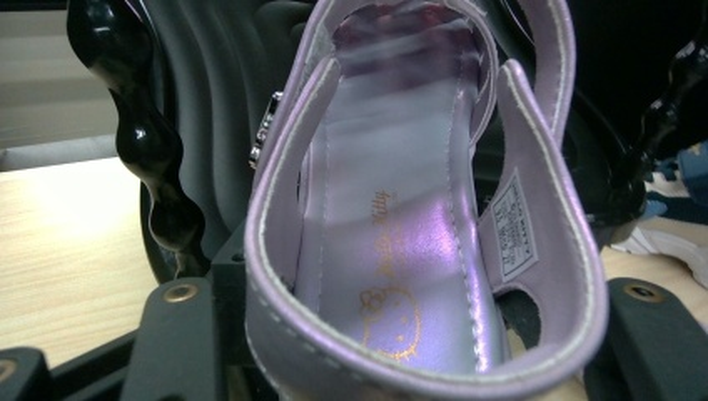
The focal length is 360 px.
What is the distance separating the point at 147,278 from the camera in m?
0.278

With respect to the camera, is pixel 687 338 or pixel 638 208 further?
pixel 638 208

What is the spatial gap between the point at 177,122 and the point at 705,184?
355 millimetres

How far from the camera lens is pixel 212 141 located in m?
0.187

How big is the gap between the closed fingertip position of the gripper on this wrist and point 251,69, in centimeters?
15.5

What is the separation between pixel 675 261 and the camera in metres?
0.317

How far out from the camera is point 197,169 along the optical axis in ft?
0.583

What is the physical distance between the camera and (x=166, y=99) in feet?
0.618

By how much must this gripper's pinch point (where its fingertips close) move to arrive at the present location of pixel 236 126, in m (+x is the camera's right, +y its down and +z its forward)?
(-0.073, -0.046, 0.082)

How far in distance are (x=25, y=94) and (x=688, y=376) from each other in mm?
1621

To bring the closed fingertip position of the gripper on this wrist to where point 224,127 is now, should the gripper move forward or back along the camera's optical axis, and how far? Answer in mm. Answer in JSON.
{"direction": "forward", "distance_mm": 80}

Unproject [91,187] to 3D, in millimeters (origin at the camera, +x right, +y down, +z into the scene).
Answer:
(-265, -12, 364)

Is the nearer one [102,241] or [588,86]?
[588,86]

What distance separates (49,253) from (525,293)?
35.9cm

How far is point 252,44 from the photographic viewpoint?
230mm

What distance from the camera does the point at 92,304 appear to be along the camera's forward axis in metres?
0.257

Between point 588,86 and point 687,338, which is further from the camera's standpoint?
point 588,86

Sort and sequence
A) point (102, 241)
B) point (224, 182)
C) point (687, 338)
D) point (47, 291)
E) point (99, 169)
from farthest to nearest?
point (99, 169) → point (102, 241) → point (47, 291) → point (224, 182) → point (687, 338)

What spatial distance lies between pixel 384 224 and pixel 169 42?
0.197m

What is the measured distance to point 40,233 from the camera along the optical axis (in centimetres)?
31.0

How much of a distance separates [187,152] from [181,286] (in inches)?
5.10

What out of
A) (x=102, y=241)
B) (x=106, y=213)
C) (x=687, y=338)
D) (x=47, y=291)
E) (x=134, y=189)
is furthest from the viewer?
(x=134, y=189)

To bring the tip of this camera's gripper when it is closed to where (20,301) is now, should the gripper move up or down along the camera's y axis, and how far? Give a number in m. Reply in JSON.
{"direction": "down", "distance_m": 0.066}

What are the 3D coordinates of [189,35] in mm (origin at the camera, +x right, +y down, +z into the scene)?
(-100, -100, 220)

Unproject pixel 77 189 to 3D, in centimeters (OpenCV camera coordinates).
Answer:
(-27.6, -1.0, 36.0)

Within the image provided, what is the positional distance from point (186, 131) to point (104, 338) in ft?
0.520

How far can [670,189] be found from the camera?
278 millimetres
